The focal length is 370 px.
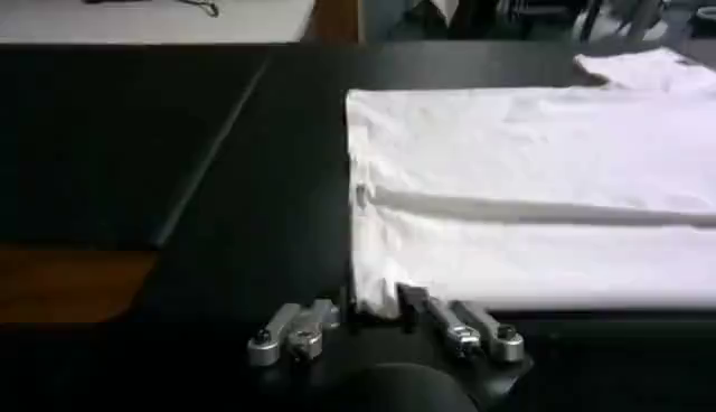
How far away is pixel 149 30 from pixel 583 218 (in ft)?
2.979

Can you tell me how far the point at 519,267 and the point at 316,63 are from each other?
48.8 centimetres

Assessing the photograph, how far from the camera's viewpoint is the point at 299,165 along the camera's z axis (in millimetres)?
396

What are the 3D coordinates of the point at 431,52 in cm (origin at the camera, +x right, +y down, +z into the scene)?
(13.2, -26.8, 64.0)

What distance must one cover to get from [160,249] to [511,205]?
293mm

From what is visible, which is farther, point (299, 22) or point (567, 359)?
point (299, 22)

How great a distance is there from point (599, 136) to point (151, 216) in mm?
462

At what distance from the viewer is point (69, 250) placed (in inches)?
12.18

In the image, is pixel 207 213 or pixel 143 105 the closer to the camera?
pixel 207 213

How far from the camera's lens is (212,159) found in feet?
1.331

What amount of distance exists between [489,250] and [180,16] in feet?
3.110

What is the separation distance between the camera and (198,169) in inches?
15.40

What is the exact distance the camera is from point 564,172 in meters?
0.342

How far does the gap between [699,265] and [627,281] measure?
6.0 centimetres

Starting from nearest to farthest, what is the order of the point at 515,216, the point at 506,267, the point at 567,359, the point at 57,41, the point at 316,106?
the point at 567,359 < the point at 506,267 < the point at 515,216 < the point at 316,106 < the point at 57,41

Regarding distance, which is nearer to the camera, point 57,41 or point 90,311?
point 90,311

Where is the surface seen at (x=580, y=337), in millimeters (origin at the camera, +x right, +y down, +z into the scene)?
(136, 79, 222)

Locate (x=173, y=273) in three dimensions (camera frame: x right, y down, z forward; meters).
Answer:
(-0.142, 0.053, 0.288)

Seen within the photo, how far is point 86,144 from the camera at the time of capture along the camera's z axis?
43.1 centimetres

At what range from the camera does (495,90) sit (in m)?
0.501

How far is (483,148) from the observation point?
0.384m

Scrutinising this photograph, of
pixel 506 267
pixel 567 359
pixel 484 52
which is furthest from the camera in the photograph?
pixel 484 52

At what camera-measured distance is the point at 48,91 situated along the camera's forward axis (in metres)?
0.549
